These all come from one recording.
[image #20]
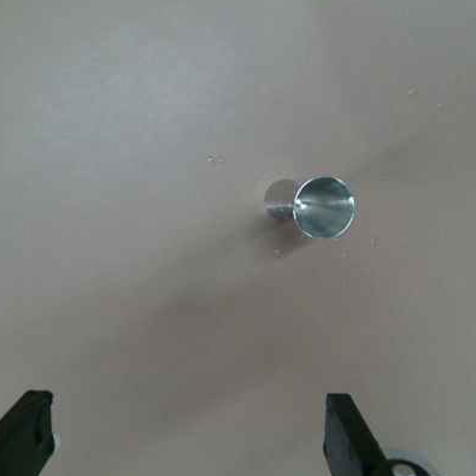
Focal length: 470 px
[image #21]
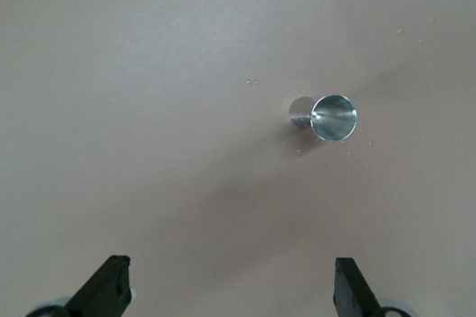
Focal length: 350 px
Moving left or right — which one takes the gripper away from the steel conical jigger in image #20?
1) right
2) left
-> 2)
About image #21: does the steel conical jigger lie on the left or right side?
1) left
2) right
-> 2)
